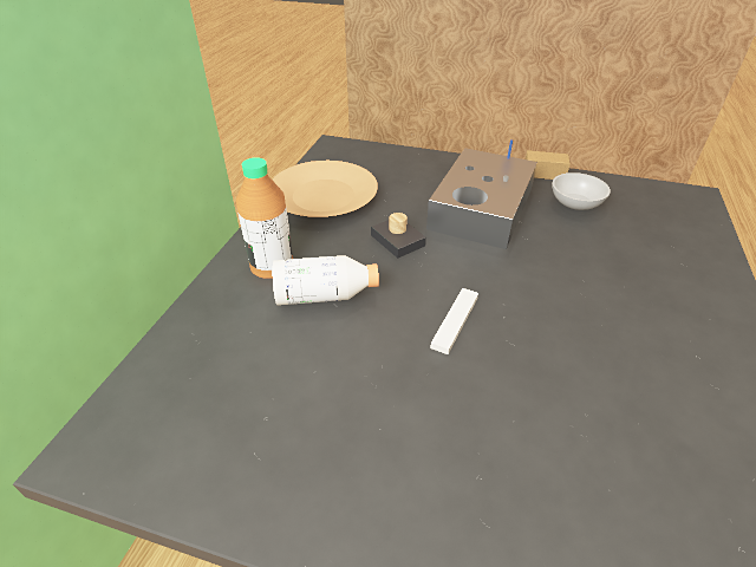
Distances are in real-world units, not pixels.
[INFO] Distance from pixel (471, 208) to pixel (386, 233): 131 mm
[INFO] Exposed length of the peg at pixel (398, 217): 21 mm
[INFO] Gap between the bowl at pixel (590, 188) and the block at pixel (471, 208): 32 mm
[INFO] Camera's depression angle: 41 deg
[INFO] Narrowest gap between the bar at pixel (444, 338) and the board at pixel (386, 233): 111 mm
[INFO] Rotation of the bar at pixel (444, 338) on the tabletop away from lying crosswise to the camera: 63 deg
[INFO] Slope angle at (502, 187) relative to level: 0 deg
